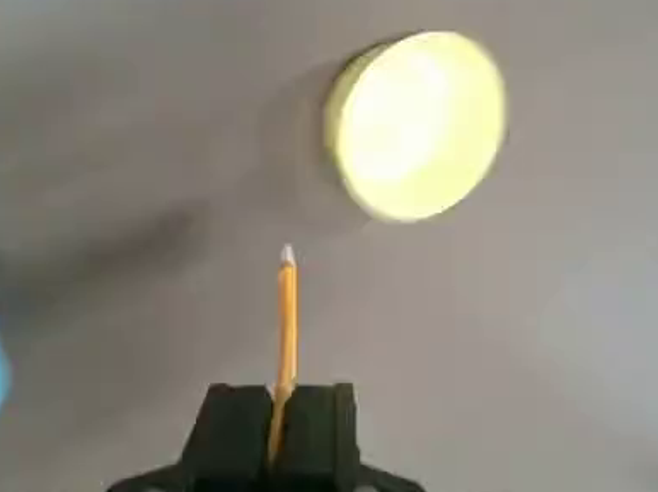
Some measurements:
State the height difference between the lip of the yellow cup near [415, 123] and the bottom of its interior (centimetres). 4
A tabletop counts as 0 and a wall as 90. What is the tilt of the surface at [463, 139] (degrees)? 60
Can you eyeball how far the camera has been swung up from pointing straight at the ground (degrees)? 35
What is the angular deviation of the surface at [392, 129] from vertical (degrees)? 88
